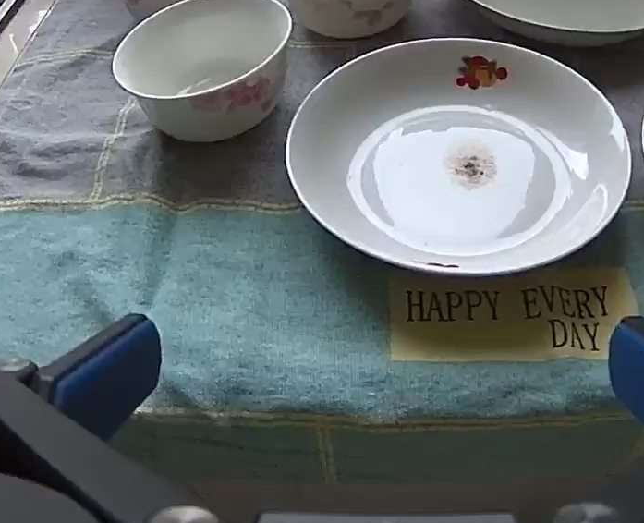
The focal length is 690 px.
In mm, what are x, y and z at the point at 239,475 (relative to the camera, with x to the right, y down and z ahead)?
(-37, 96, 296)

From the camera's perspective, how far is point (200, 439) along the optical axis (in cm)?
29.8

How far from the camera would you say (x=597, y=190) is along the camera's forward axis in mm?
328

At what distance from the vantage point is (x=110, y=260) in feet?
1.17

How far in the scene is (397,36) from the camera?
1.522ft

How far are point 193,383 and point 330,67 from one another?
0.24 m

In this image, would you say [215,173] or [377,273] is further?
[215,173]

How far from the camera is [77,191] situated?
39.4cm

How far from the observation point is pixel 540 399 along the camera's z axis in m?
0.28

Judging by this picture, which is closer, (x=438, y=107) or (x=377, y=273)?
(x=377, y=273)

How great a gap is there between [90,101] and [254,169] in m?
0.15

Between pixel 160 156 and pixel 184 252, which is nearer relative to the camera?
pixel 184 252

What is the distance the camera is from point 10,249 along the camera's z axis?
372 mm

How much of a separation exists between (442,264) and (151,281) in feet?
0.48

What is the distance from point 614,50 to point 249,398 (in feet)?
1.12

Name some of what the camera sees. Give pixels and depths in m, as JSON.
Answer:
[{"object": "checked towel", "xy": [247, 306], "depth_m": 0.330}]

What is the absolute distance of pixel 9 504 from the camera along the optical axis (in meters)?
0.06

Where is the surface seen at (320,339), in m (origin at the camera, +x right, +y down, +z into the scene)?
(-0.001, 0.036, 0.320)
